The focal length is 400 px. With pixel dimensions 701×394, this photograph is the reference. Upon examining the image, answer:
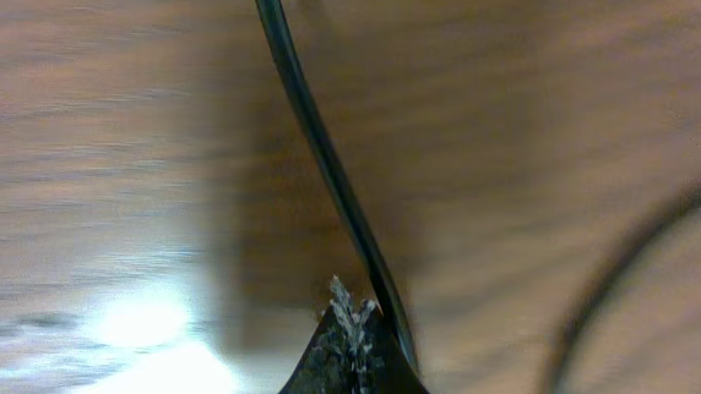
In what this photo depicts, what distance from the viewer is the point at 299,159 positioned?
0.097 meters

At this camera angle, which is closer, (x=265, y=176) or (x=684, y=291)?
(x=265, y=176)

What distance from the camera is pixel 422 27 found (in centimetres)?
9.7

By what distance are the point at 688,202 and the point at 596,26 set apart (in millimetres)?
58

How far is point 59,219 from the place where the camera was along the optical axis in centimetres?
9.2

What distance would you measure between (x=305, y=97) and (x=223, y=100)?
1.9 centimetres

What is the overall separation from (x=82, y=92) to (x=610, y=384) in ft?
0.539

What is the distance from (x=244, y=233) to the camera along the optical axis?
98 mm

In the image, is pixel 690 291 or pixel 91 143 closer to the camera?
pixel 91 143

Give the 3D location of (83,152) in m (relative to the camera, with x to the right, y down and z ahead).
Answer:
(-0.062, -0.010, 0.090)

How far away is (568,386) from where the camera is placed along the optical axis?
0.387 feet

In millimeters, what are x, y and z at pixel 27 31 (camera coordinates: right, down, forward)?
(-70, -36, 85)

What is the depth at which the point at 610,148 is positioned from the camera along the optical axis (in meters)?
0.108

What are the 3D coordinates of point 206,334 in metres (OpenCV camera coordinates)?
(-0.037, 0.035, 0.100)

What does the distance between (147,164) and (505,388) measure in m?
0.115

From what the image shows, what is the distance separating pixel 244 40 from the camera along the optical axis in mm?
91

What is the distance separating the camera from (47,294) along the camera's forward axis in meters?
0.094

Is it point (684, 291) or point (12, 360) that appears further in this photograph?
point (684, 291)

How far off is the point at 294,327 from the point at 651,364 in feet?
0.358

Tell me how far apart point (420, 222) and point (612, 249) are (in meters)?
0.057

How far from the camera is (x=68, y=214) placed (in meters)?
0.092
